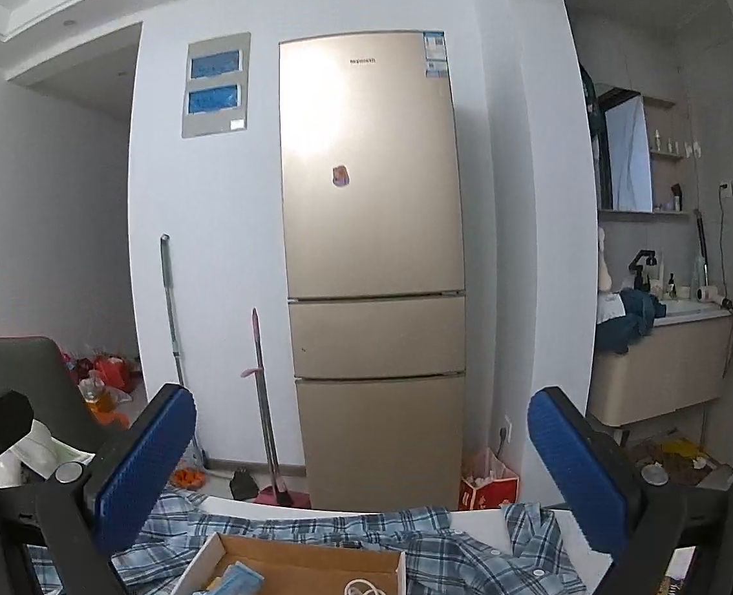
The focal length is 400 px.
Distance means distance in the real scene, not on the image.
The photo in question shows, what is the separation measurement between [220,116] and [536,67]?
1330mm

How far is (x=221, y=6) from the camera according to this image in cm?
148.4

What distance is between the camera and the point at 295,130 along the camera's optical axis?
108.6cm

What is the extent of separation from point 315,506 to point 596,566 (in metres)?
1.104

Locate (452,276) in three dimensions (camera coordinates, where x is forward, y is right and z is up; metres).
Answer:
(1.131, 0.247, 0.058)

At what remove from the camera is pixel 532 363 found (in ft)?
4.119

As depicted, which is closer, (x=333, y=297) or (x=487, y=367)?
(x=333, y=297)

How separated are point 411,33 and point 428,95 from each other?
0.732ft

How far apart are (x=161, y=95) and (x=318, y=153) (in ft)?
3.685

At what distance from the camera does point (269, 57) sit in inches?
60.10

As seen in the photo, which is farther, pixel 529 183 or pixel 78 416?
pixel 529 183

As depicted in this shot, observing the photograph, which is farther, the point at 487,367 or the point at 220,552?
the point at 487,367

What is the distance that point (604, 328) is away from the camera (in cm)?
122.2

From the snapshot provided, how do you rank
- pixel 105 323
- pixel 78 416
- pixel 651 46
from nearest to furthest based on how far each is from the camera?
pixel 78 416 → pixel 651 46 → pixel 105 323

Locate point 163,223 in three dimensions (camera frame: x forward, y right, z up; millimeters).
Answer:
(1652, -940, 332)

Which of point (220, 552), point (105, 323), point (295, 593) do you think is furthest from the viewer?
point (105, 323)

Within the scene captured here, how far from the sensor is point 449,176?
1089mm

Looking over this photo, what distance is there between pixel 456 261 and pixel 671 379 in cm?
103.9

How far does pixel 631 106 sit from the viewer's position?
1.475 meters

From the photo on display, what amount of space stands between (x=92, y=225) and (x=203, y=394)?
7.188 ft

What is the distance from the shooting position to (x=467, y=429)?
175.0 centimetres

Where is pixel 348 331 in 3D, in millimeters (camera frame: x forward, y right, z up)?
(1167, -52, -101)

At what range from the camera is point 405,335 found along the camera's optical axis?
3.811ft
